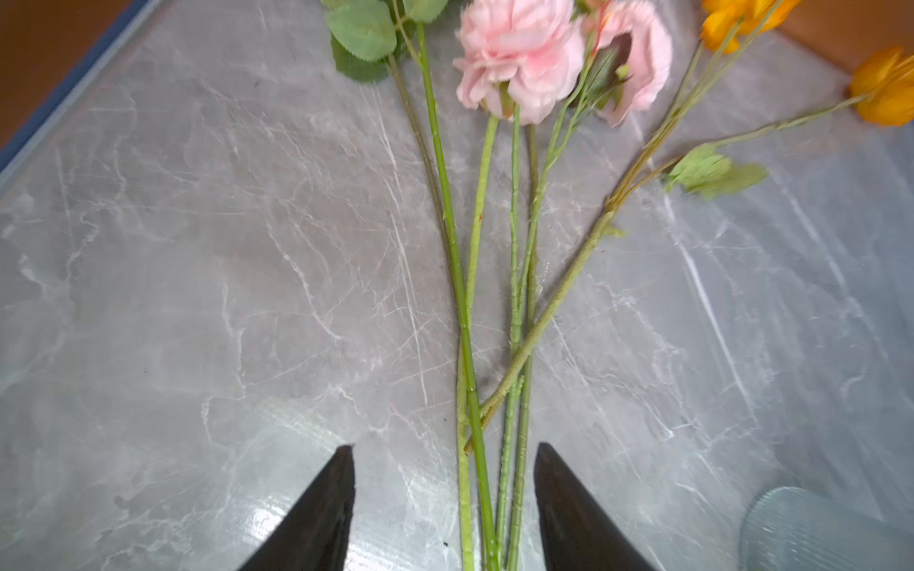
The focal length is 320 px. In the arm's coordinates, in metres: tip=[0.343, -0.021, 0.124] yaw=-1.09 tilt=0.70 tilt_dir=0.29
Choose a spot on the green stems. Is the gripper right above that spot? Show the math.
Green stems: pixel (461, 298)
Where the gripper would land: (414, 408)
Gap right in the picture ≈ 0.028 m
Gap up in the picture ≈ 0.063 m
Picture right, in the arm's axes = (cos(yaw), sin(yaw)) = (cos(-1.09), sin(-1.09)) = (0.462, -0.887)
Picture up, in the arm's axes = (-sin(yaw), cos(yaw)) = (0.887, 0.462)
Move = gap right × picture right + gap up × picture up = 0.028 × (0.462, -0.887) + 0.063 × (0.887, 0.462) = (0.069, 0.004) m
Target = tip + move = (0.343, -0.021) + (0.069, 0.004) = (0.412, -0.017) m
Distance to move = √(0.069² + 0.004²) = 0.069 m
Lined up (within 0.02 m)? 0.069 ≥ 0.02, so no
